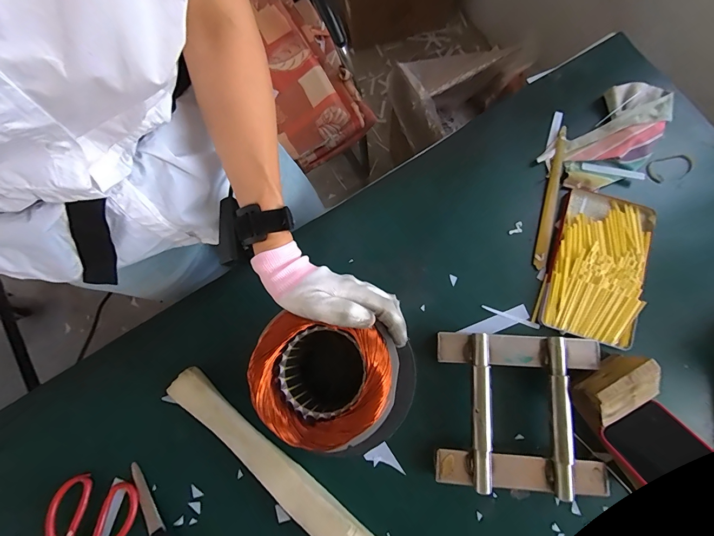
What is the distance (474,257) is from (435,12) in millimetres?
1284

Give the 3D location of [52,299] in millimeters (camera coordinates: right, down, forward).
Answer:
(-1141, 116, 1278)

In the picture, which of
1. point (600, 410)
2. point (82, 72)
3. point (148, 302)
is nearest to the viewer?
point (82, 72)

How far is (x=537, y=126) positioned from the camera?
1.690ft

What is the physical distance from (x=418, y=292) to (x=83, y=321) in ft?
4.581

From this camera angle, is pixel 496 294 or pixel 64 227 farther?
pixel 496 294

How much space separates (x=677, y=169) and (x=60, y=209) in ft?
2.455

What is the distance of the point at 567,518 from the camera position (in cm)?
40.8

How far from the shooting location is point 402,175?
505mm

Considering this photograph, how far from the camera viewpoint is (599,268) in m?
0.453

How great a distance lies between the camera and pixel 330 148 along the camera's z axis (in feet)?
2.635

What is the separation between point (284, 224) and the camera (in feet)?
1.050

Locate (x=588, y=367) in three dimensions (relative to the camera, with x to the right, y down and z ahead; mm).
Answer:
(285, 123, 421)

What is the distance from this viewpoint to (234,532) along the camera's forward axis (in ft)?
1.392

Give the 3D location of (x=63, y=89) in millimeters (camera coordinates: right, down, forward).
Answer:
(-161, -98, 187)

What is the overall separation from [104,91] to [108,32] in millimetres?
34

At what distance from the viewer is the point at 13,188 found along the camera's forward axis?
24.5 centimetres

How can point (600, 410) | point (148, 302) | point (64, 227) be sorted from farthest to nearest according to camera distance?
point (148, 302) → point (600, 410) → point (64, 227)

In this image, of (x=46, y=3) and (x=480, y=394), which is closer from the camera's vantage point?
(x=46, y=3)

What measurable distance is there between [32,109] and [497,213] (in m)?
0.490

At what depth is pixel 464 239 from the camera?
492mm

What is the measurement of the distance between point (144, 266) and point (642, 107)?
2.415ft

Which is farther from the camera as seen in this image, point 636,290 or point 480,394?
point 636,290
